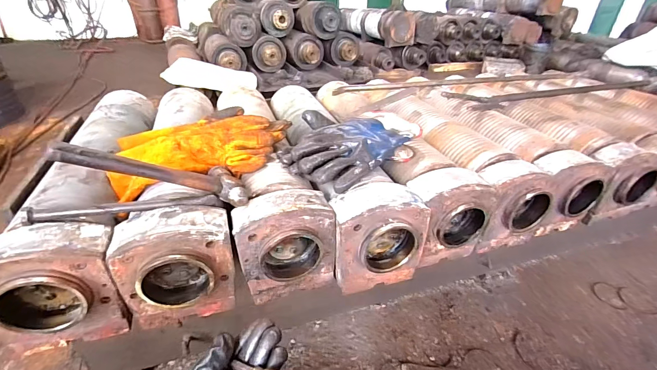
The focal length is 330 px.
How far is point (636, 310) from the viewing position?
125.2 centimetres

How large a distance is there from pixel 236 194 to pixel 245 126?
0.19m

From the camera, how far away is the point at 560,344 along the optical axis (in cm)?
104.0

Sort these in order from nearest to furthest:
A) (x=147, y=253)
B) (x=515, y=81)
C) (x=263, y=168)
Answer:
(x=147, y=253)
(x=263, y=168)
(x=515, y=81)

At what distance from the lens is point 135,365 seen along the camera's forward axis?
83.1 centimetres

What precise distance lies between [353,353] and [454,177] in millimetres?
607

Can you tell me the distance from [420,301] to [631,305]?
2.861 feet

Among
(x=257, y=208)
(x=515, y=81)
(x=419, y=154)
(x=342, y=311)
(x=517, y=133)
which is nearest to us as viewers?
(x=257, y=208)

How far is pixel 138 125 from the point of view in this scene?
81.6 centimetres

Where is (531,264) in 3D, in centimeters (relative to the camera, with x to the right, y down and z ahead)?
(82.2, 32.2, 132.5)

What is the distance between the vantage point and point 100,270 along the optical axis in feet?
1.47

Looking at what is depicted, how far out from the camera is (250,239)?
0.51 m

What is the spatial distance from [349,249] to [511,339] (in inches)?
32.99

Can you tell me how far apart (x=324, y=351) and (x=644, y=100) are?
1391 mm

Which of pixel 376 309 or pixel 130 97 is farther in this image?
pixel 376 309

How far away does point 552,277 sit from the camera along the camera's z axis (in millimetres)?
1288

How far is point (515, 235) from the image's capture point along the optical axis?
0.72 m

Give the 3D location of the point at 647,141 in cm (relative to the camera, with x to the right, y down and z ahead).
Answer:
(81.2, -11.2, 83.6)

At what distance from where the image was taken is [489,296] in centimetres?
117.2

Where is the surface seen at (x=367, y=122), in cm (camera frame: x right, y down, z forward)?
(8.1, -12.8, 67.7)

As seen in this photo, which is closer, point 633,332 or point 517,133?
point 517,133

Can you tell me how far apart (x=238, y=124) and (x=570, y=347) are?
1195 mm

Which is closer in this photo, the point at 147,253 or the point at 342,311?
the point at 147,253
